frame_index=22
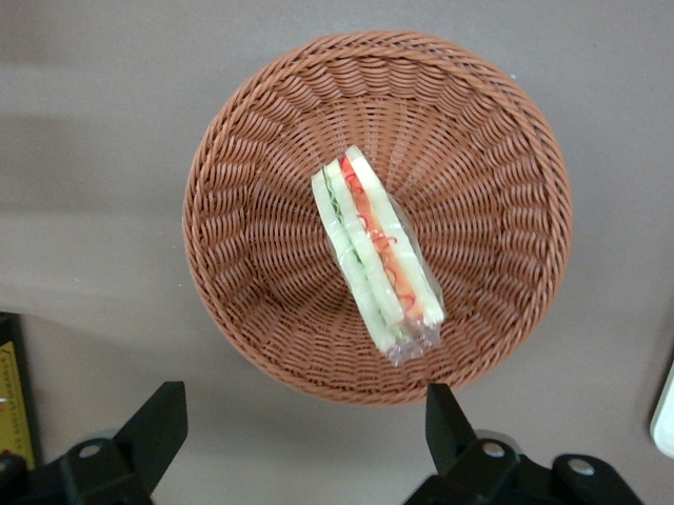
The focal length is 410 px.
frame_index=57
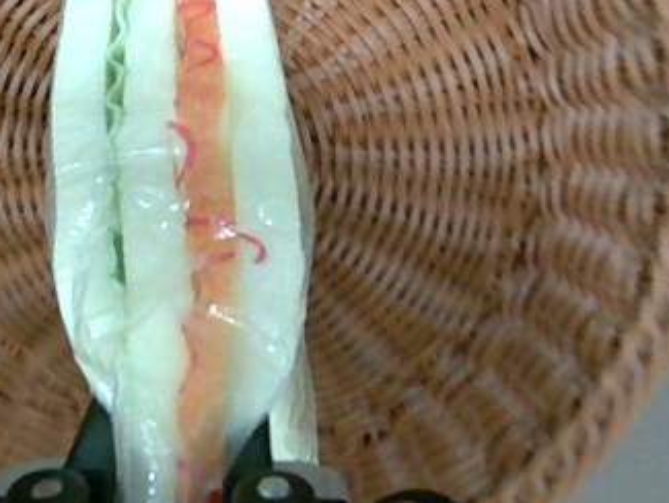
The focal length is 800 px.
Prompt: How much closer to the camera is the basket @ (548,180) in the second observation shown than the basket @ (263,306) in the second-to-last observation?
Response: 0.105 metres

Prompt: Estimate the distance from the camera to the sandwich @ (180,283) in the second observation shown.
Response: 0.138 metres

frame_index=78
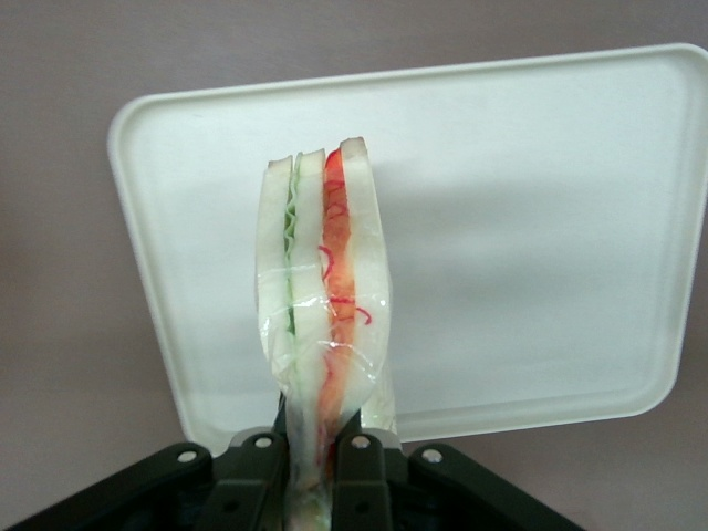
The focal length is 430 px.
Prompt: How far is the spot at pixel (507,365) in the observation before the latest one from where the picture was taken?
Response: 0.271 metres

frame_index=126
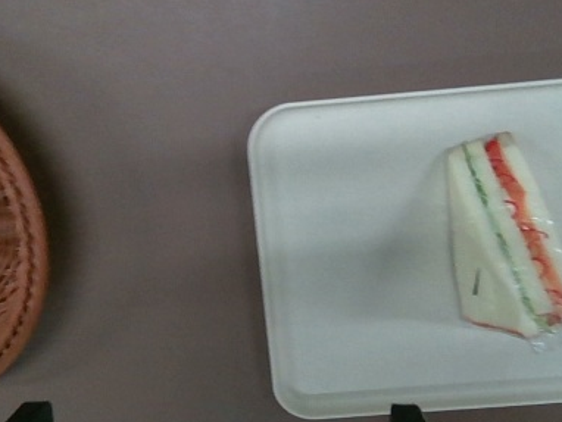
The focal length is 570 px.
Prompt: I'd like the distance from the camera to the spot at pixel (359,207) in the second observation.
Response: 0.268 metres

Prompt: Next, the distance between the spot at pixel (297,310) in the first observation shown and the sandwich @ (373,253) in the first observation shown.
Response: 0.135 metres

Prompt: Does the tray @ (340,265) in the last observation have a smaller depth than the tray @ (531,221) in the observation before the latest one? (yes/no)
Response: No

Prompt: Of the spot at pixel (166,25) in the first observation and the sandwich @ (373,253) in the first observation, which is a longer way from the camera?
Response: The spot at pixel (166,25) in the first observation

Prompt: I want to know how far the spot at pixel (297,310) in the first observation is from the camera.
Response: 0.380 metres

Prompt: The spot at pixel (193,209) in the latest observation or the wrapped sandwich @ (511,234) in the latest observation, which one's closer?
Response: The wrapped sandwich @ (511,234) in the latest observation

